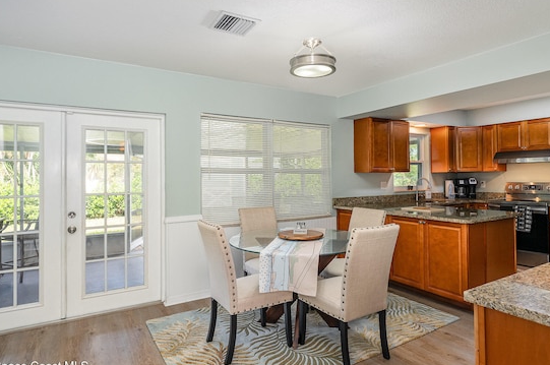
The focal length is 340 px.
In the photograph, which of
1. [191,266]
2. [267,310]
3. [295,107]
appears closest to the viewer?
[267,310]

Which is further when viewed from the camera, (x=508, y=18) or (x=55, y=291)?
(x=55, y=291)

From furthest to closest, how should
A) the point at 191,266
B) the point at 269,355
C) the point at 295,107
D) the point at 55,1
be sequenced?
1. the point at 295,107
2. the point at 191,266
3. the point at 269,355
4. the point at 55,1

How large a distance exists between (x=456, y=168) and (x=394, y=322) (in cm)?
372

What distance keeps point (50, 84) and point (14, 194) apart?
1.02m

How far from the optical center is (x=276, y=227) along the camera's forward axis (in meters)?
3.84

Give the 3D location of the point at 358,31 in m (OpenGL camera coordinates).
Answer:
(0.64, 1.16, -2.54)

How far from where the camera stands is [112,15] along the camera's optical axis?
2.32 m

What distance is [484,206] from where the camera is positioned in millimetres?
5308

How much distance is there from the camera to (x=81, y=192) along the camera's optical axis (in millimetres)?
3275

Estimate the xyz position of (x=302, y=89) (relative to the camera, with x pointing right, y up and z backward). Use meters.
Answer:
(0.36, 1.20, -4.36)

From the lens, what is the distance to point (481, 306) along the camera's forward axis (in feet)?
3.94

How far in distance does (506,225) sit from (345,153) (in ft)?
7.00

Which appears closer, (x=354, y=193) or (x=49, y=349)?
(x=49, y=349)

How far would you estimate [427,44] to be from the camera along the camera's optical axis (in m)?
2.79

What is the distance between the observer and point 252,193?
163 inches

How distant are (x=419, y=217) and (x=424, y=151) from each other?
2.66m

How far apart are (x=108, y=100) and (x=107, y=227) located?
4.11 feet

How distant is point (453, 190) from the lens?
242 inches

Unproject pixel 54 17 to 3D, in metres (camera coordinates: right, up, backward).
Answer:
(-1.54, 1.15, -2.35)

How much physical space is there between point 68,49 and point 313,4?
220 centimetres

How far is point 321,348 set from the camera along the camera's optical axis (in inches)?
104

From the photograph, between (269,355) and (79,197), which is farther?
(79,197)
